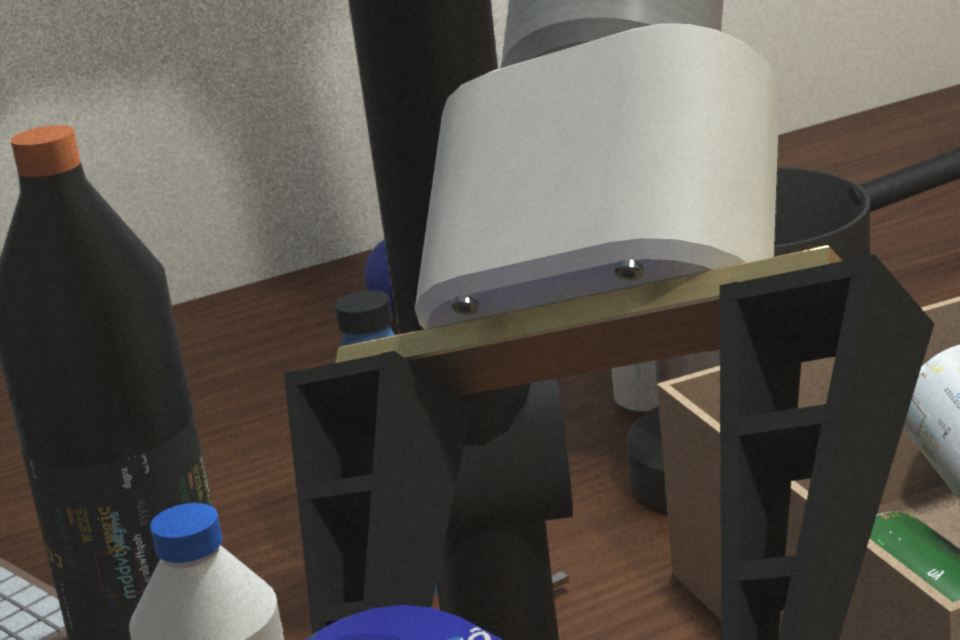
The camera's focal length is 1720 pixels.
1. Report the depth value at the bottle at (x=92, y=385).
32.5 inches.
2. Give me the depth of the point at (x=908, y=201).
58.2 inches.
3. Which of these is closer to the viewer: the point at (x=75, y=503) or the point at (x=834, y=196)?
The point at (x=75, y=503).
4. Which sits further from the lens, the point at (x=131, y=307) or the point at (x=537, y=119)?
The point at (x=131, y=307).
